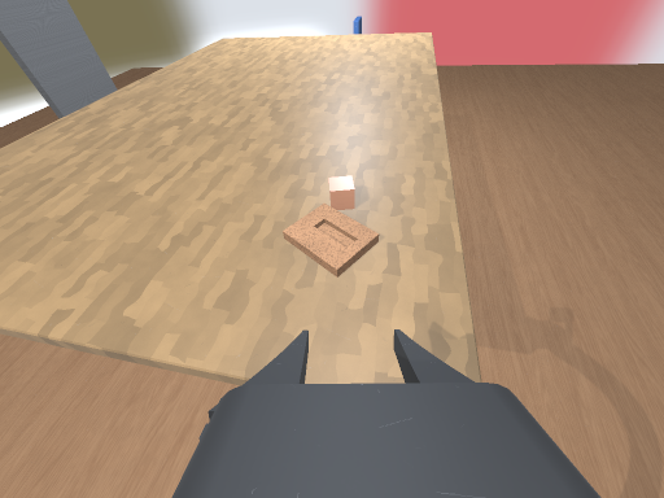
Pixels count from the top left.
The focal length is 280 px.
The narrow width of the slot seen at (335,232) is 2.2 centimetres.
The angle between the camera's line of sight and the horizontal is 47°.
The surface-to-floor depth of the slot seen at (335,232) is 0.9 centimetres.
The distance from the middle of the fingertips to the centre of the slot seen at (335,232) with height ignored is 22.9 centimetres.
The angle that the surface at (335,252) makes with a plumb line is 89°.
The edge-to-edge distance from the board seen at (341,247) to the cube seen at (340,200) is 0.6 centimetres.
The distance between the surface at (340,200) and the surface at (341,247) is 10.0 centimetres.
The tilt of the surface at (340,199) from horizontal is 90°.
